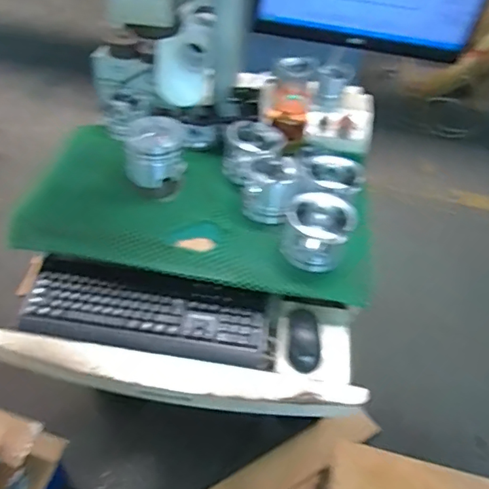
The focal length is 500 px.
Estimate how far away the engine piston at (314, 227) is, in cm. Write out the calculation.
Endpoints: (319, 192), (319, 273)
Actual size ≈ 14.7 cm
Apparent size = 273 − 192 = 81 px
Distance from the camera = focal length × actual size ÷ apparent size = 500 × 14.7 ÷ 81 = 90.7 cm
